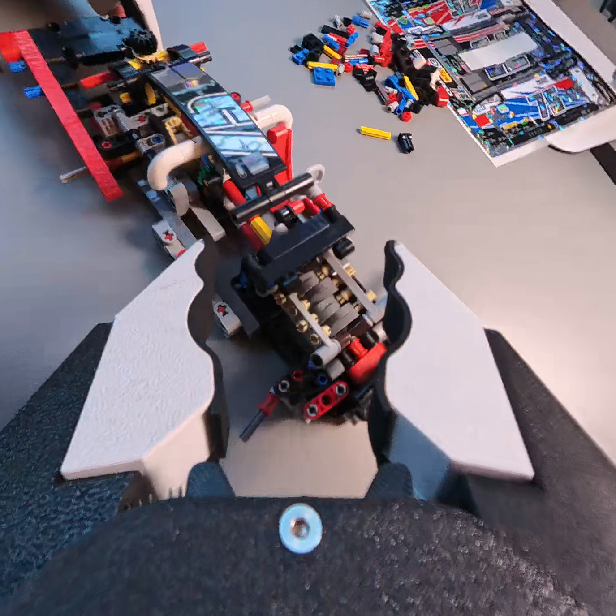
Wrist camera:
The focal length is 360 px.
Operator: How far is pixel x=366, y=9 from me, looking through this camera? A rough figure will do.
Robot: 31 cm
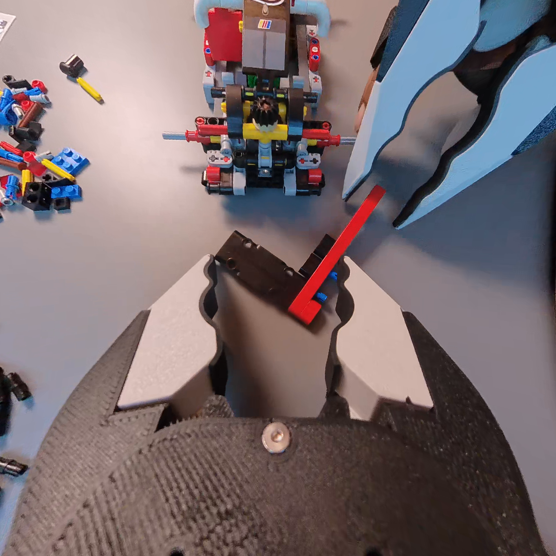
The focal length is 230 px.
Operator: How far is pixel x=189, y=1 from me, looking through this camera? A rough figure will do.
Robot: 21 cm
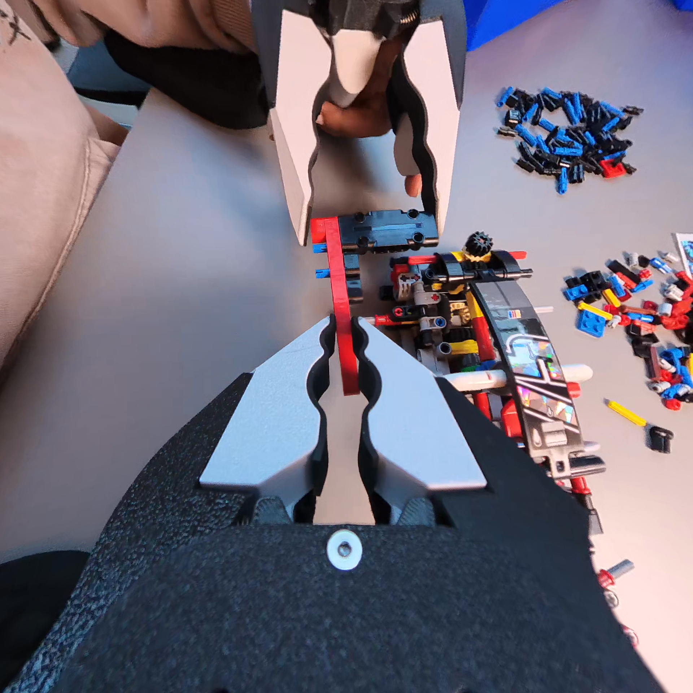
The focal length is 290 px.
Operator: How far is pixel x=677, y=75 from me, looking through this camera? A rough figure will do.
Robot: 30 cm
